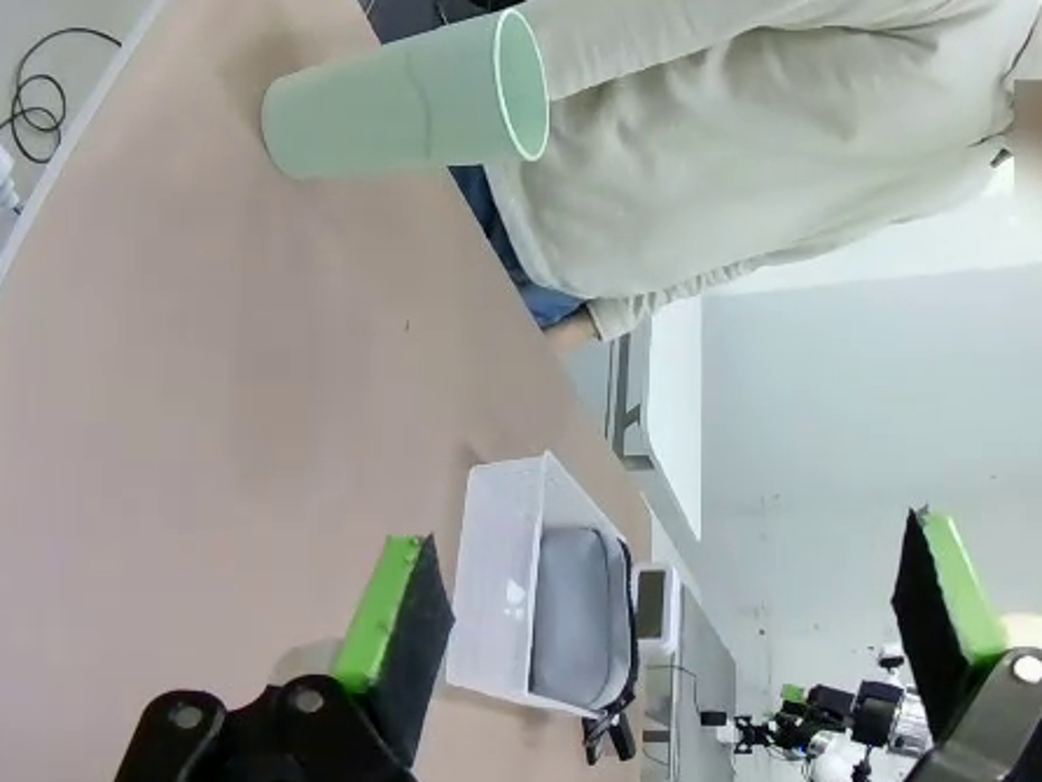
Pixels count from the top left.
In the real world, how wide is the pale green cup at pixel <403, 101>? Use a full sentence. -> Measured across, the pale green cup at pixel <403, 101> comes to 7.0 cm.
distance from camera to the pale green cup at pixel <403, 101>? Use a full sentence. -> Looking through the camera, the pale green cup at pixel <403, 101> is about 44.2 cm away.
